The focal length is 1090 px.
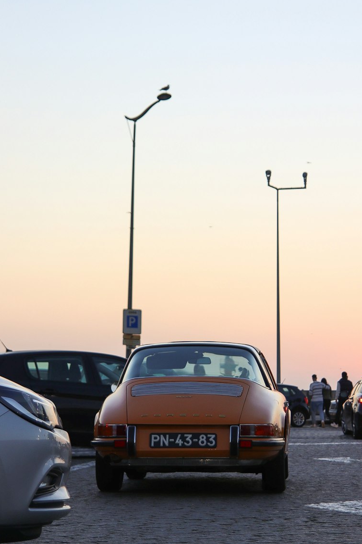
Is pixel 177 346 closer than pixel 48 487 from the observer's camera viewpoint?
No

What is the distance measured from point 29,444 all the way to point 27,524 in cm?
43

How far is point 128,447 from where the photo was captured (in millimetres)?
9712

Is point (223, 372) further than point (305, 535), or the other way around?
point (223, 372)

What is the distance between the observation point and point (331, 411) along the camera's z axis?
43796mm

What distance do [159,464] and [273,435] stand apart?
3.51ft

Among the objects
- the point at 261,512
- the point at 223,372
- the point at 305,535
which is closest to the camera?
the point at 305,535

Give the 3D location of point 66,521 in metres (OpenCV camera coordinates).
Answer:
(-0.87, 1.89, 8.25)

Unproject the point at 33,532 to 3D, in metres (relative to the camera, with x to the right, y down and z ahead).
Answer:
(-0.82, 1.44, 6.00)

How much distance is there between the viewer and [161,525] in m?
7.92

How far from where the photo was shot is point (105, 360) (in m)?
16.8

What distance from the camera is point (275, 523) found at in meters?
8.08

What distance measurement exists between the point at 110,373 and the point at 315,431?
50.8ft

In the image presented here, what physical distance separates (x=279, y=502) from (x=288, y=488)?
4.27ft

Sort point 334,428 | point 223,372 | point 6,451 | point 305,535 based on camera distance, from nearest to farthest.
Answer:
point 6,451 < point 305,535 < point 223,372 < point 334,428

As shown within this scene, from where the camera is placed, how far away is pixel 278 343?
51.9m

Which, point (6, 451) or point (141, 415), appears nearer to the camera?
point (6, 451)

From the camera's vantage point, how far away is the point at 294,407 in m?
40.2

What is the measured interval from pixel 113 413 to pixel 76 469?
4130 mm

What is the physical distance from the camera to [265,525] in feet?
26.0

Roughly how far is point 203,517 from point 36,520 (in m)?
2.70

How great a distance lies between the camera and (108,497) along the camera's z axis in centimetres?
1007

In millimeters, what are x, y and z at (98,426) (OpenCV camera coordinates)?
(-765, 1429, 10030)
